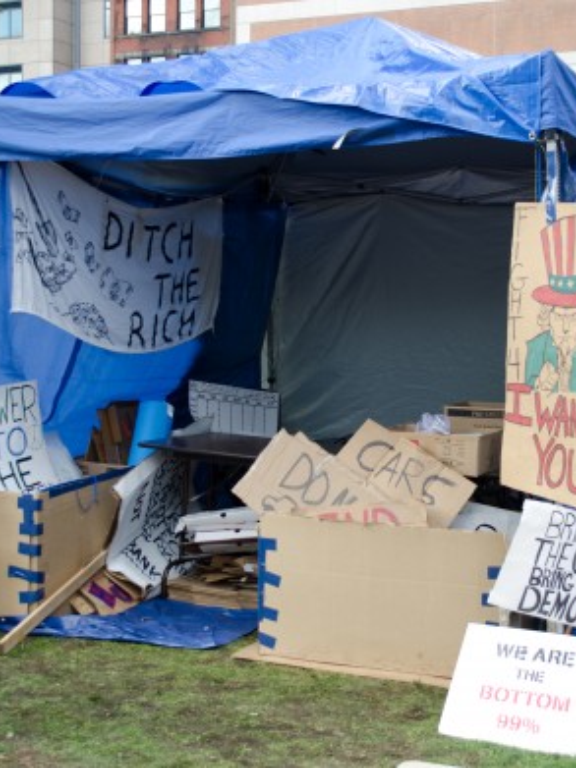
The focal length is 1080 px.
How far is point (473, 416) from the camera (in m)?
7.051
